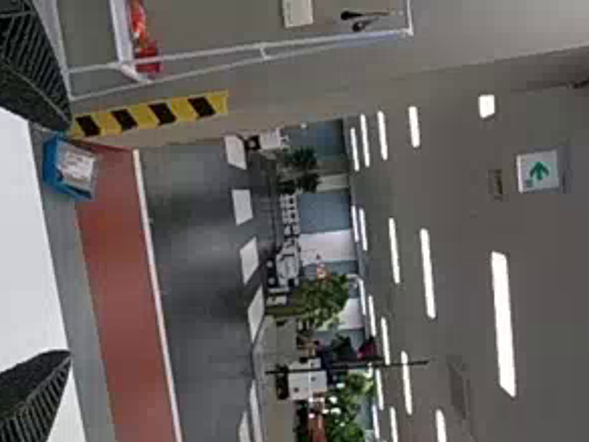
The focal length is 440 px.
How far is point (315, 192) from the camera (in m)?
11.96
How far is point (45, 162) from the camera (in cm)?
190.6
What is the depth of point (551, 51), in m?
1.75
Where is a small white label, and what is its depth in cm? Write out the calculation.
Location: (539, 176)
Opposite edges: (536, 152), (540, 190)
Span in the image = √((540 − 536)² + (190 − 152)²) = 38 px
Actual span ≈ 23.5 cm
Depth = focal length × actual span ÷ span in the image = 440 × 23.5 ÷ 38 = 272.1 cm
